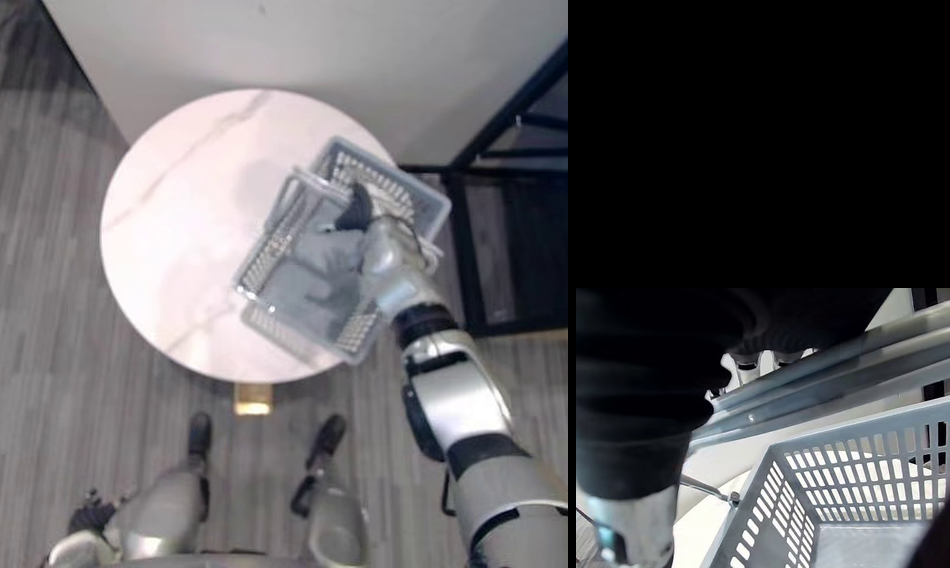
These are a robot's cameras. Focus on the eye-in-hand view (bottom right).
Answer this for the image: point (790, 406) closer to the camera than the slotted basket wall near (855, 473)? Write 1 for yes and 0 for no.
1
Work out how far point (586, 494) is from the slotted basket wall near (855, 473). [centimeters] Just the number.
27.1
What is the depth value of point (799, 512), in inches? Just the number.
12.8
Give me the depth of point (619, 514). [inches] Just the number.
2.5
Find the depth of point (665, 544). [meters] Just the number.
0.079
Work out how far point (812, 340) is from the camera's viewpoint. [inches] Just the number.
3.0
